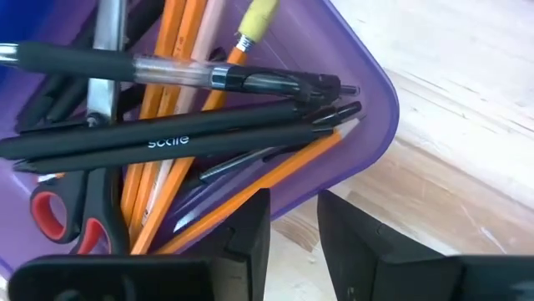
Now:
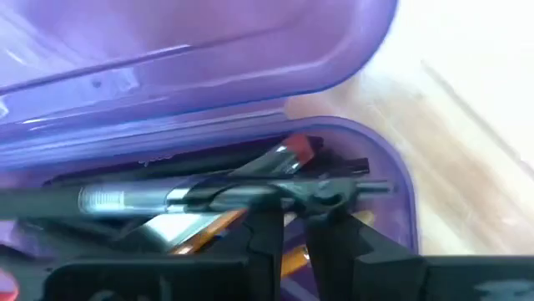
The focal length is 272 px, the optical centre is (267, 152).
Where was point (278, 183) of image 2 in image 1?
moved
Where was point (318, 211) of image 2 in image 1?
on the gripper
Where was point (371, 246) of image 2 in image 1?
on the gripper
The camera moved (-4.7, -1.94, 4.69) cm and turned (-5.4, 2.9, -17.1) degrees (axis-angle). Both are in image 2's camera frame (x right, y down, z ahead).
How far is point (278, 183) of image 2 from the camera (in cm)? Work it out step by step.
Same point in image 1: it moved, so can't triangulate
Estimated depth: about 9.5 cm
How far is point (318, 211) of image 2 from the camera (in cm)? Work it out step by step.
Same point in image 1: it moves with the camera, so can't triangulate
Estimated depth: about 8.6 cm
